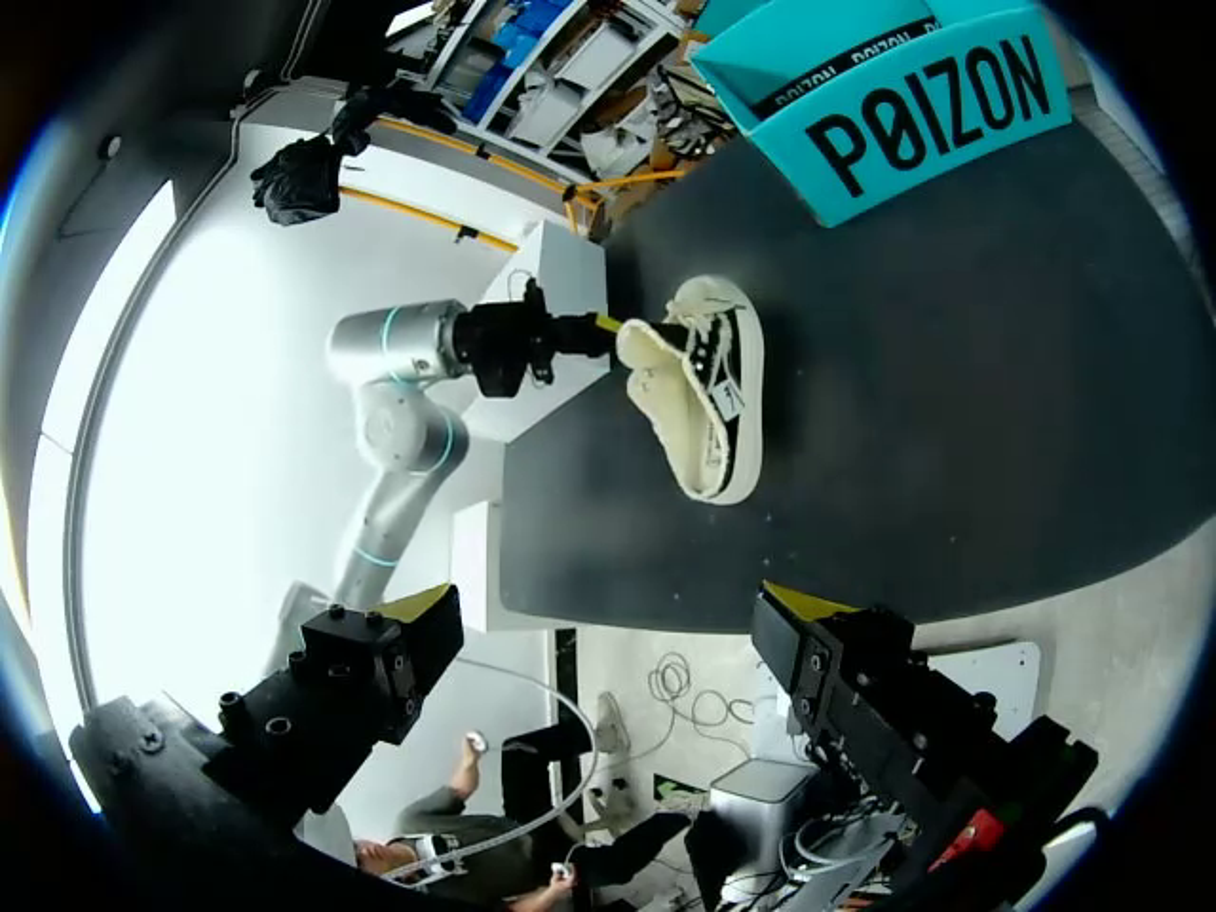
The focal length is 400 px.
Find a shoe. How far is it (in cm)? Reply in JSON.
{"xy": [694, 361], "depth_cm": 35.5}
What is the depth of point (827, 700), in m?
0.062
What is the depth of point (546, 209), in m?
2.035
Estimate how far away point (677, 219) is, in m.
0.553
